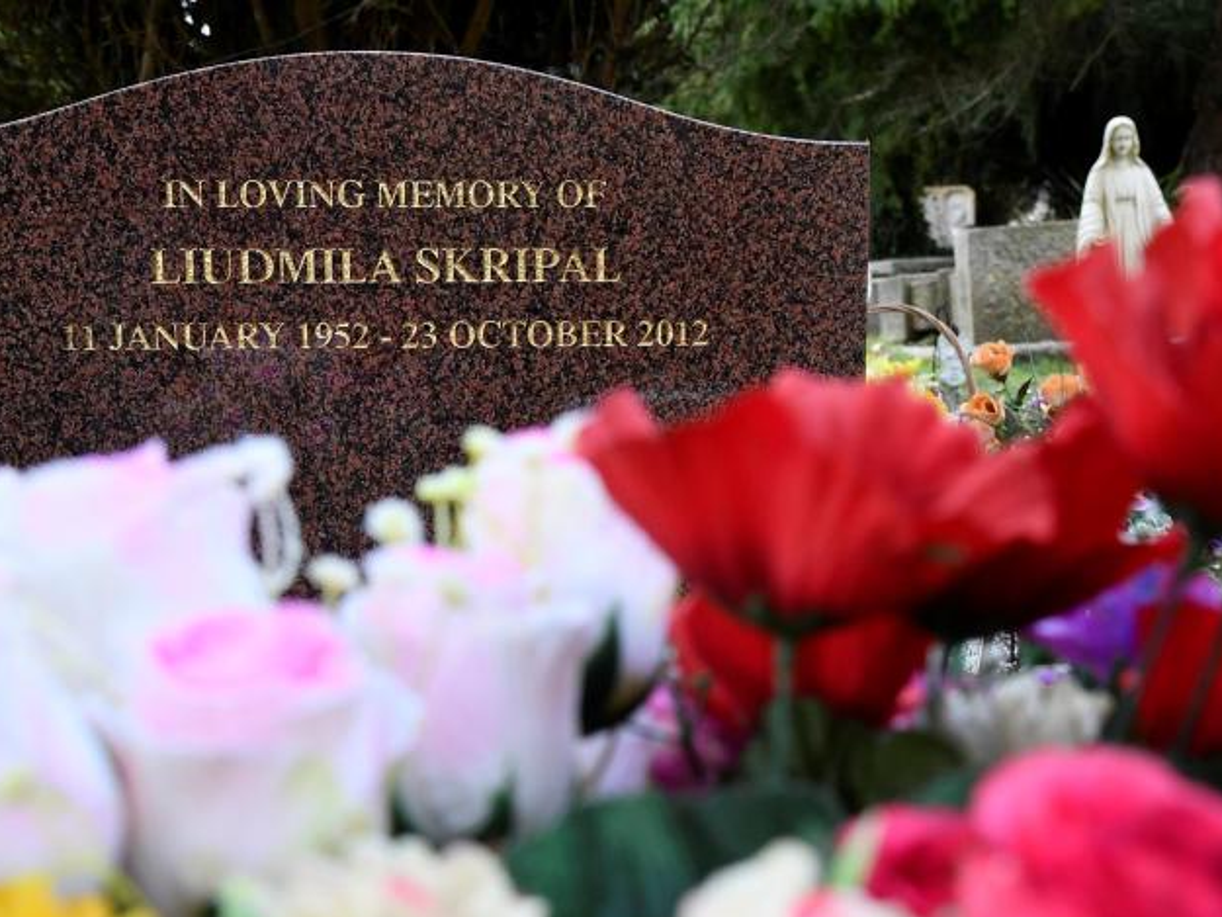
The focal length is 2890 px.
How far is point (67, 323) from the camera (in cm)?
162.0
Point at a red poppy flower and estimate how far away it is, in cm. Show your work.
Position in the image: (816, 497)
Opposite edges: (597, 470), (1050, 517)
Apparent size = sqrt((1050 - 597)^2 + (517 - 470)^2) = 455 px
Real size: about 8.9 cm
Depth = focal length * real size / apparent size = 2890 * 8.9 / 455 = 56.5 cm
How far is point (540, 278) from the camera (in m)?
1.66
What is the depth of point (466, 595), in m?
0.58
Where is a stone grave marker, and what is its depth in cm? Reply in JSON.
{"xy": [333, 272], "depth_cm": 163.6}
